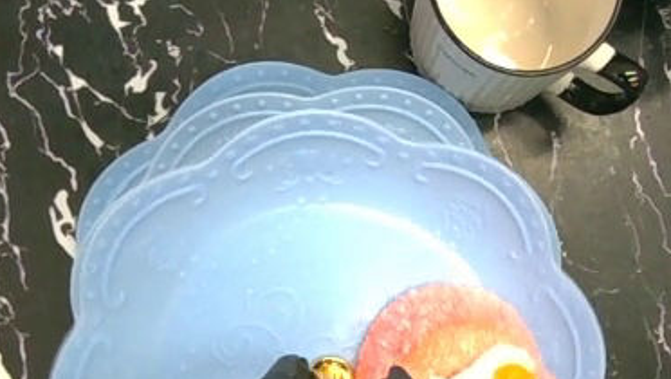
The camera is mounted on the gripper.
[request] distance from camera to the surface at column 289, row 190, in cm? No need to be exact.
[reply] 24 centimeters
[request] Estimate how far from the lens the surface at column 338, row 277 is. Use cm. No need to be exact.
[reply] 23 centimeters
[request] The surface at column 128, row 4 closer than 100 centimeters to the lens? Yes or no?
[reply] yes
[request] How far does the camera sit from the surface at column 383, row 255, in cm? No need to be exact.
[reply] 24 centimeters
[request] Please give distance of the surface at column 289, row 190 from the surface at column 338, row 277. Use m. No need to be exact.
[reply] 0.03 meters
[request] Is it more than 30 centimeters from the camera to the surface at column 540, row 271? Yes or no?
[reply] no
